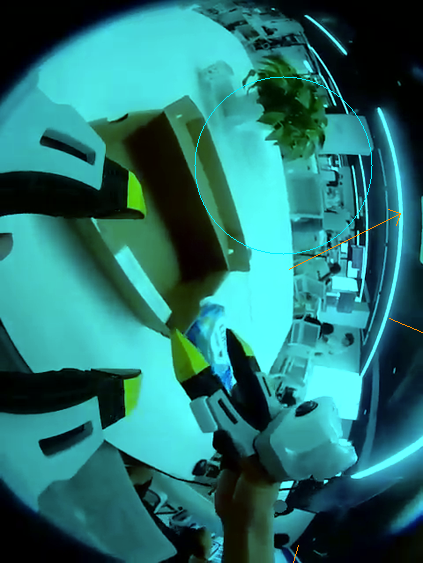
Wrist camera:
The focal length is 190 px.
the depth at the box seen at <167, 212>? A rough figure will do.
~0.28 metres

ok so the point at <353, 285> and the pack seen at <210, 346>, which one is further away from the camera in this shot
the point at <353, 285>

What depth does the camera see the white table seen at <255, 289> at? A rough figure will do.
~0.65 metres

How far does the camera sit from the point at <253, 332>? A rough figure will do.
~0.68 metres

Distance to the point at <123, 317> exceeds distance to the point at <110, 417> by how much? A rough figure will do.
~0.20 metres

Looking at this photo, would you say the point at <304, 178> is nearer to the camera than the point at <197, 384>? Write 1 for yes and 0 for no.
0

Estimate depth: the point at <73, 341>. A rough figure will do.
~0.19 metres

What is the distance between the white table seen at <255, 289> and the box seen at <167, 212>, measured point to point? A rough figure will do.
~0.44 metres

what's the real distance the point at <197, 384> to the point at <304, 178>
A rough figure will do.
~1.91 metres

